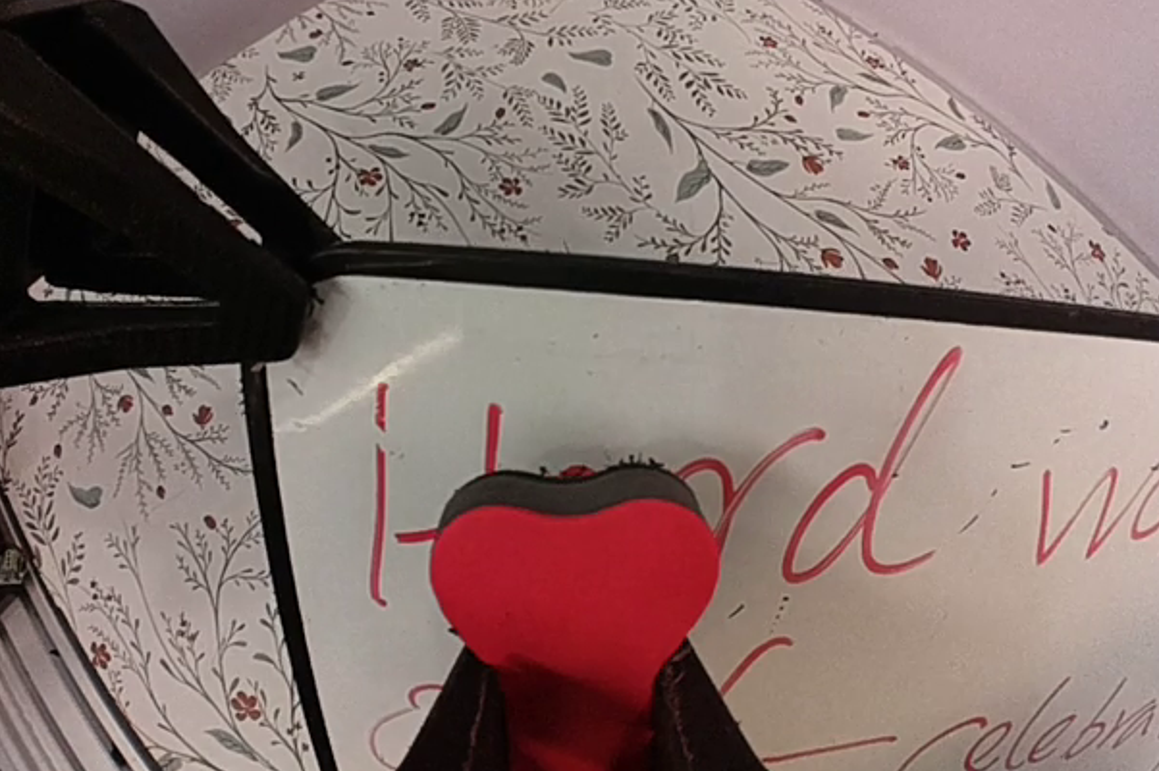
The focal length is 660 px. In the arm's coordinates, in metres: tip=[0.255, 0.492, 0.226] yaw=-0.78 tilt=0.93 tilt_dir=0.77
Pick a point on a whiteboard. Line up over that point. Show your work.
Whiteboard: at (949, 600)
Going straight down, the gripper lands at: (579, 654)
Gap right in the picture: about 0.091 m
Gap up in the picture: about 0.002 m
Picture right, in the arm's axes = (cos(yaw), sin(yaw)) = (cos(-0.78), sin(-0.78)) = (0.711, -0.703)
Picture up, in the arm's axes = (-sin(yaw), cos(yaw)) = (0.703, 0.711)
Move = gap right * picture right + gap up * picture up = 0.091 * (0.711, -0.703) + 0.002 * (0.703, 0.711) = (0.066, -0.063) m
New position = tip + move = (0.255, 0.492) + (0.066, -0.063) = (0.321, 0.429) m
Distance to move = sqrt(0.066^2 + (-0.063)^2) = 0.091 m
Lined up before moving (within 0.02 m)? 0.091 >= 0.02, so no
